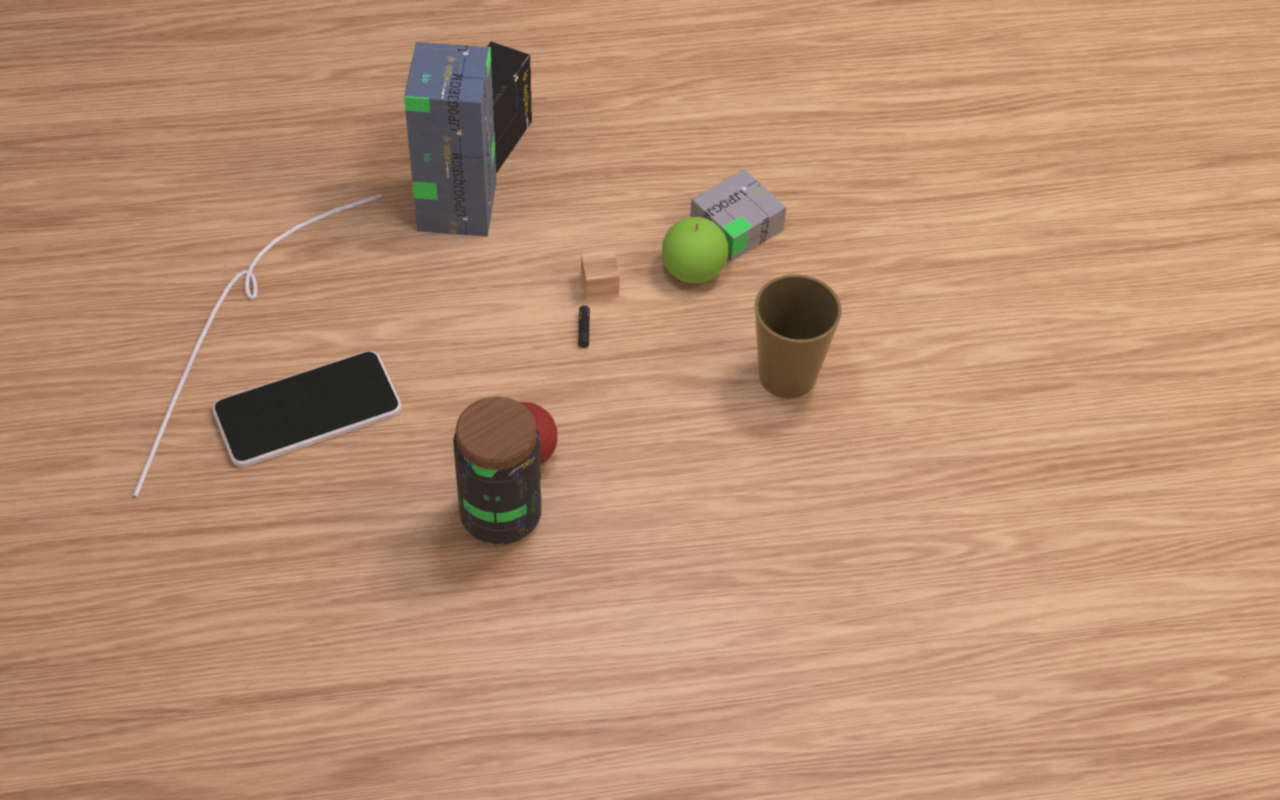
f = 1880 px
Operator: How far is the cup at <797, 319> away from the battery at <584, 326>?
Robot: 0.20m.
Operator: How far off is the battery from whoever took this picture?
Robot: 1.77m.
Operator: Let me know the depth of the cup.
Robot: 1.74m.
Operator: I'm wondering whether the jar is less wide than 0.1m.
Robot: Yes.
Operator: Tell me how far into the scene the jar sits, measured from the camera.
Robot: 1.55m.
